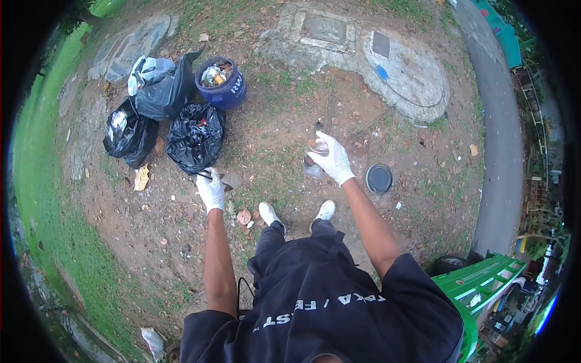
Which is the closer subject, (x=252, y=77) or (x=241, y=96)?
(x=241, y=96)

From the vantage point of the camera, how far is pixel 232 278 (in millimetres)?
438

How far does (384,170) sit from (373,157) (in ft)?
0.50

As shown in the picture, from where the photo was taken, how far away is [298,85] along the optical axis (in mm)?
1433

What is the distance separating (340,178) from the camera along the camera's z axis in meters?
0.52

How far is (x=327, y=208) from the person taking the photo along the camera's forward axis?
4.857 feet

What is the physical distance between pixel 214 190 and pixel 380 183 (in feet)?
4.71

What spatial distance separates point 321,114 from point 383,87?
0.70m

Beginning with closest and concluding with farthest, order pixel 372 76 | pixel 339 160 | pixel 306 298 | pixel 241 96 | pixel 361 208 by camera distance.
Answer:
pixel 306 298, pixel 361 208, pixel 339 160, pixel 241 96, pixel 372 76

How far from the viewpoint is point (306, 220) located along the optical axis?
1.54 m

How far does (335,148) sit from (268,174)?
1.02 metres

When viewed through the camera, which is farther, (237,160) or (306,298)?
(237,160)

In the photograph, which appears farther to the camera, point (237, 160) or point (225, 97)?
point (237, 160)

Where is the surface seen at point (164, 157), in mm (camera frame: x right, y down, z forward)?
(-1226, -281, 1449)

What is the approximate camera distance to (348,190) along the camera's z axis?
50.5 cm

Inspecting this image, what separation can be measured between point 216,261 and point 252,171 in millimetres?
1117

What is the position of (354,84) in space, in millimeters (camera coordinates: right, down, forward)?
(575, -950, 1479)

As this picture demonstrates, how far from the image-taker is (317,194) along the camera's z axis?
1516 mm

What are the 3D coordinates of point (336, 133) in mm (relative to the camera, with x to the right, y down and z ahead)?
(366, -454, 1509)

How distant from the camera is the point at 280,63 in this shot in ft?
4.49

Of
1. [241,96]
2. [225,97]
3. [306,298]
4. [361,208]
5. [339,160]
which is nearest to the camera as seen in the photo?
[306,298]

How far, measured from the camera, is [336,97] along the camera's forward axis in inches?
58.38

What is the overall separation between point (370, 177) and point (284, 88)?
1.08m
